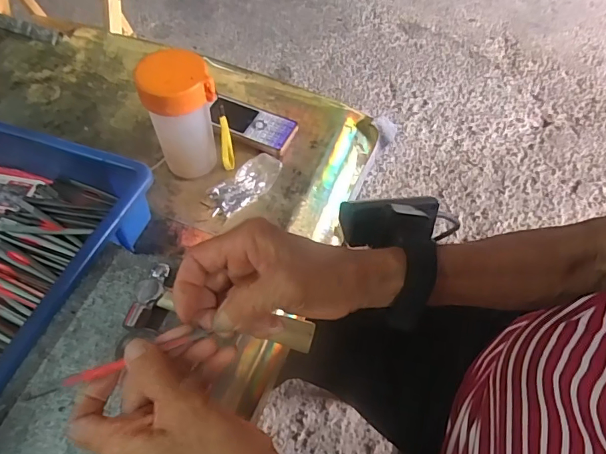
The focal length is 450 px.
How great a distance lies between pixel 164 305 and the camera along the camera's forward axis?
1.203 feet

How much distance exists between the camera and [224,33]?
1582mm

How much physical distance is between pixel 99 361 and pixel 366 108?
123.9cm

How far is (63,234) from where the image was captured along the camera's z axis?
434 millimetres

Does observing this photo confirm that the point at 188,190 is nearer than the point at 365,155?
Yes

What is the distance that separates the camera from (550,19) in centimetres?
168.9

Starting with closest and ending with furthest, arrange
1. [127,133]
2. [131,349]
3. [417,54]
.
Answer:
[131,349] < [127,133] < [417,54]

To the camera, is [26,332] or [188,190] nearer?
[26,332]

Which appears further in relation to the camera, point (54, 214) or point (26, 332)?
point (54, 214)

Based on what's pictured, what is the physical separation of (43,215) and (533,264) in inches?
17.27

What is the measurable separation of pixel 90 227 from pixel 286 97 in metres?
0.307

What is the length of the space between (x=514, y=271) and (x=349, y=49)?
143.0 cm

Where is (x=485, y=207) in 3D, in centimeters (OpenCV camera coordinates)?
(48.1, -5.1, 119.7)

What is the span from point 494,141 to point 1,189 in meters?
1.249

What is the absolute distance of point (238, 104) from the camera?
1.911 feet

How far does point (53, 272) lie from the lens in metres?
0.412

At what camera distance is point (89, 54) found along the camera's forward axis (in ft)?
2.132

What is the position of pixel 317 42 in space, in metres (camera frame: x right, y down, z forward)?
(0.050, -0.644, 1.596)

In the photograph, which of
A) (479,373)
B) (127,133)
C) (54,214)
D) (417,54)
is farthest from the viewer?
(417,54)

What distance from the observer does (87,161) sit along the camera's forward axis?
457 mm

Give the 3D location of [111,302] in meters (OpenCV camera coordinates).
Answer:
(-0.165, 0.065, 0.376)

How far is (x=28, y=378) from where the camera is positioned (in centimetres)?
33.5

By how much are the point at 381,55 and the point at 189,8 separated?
0.730 m
